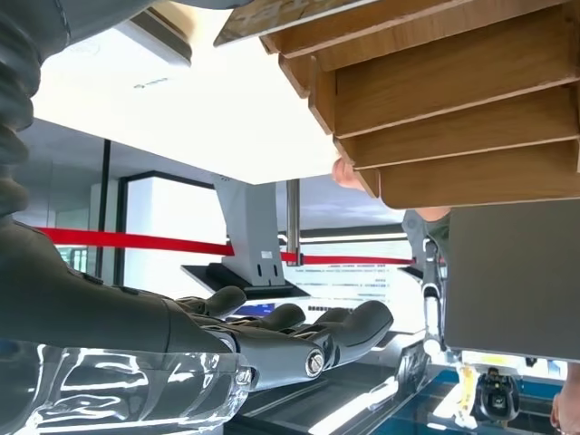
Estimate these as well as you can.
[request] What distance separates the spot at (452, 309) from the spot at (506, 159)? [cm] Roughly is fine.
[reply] 15
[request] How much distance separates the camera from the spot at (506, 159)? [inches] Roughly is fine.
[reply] 8
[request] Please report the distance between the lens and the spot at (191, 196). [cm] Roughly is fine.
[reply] 391
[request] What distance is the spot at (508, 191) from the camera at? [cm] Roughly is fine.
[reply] 19
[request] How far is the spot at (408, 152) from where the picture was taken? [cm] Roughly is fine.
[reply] 19
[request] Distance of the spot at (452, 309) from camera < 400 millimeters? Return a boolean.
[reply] true
